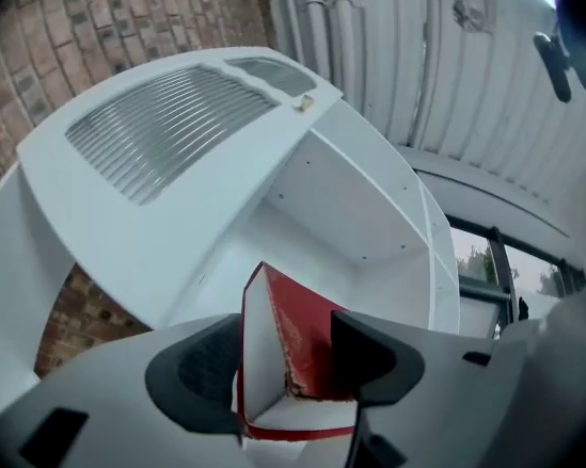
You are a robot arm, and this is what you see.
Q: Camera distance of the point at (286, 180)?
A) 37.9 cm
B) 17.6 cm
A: A) 37.9 cm
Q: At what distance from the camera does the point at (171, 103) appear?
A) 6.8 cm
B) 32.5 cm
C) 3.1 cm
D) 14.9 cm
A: D) 14.9 cm
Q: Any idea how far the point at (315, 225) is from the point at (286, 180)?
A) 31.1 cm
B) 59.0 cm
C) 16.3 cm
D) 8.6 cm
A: C) 16.3 cm
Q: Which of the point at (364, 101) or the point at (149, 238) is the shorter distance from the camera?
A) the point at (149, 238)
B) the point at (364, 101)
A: A) the point at (149, 238)
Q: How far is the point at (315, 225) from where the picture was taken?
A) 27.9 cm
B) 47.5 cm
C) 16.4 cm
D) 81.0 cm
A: B) 47.5 cm
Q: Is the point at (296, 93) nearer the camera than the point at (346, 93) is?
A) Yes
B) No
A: A) Yes
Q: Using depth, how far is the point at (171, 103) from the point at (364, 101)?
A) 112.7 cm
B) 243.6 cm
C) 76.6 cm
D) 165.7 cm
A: D) 165.7 cm
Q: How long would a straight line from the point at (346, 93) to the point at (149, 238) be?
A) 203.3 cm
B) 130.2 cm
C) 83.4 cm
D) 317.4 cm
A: B) 130.2 cm
